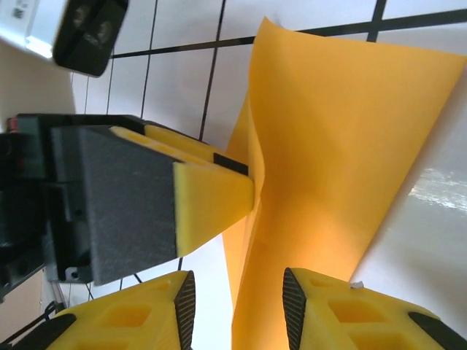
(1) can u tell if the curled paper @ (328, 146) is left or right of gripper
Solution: right
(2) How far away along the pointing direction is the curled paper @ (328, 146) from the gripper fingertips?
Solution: Estimated 45mm.
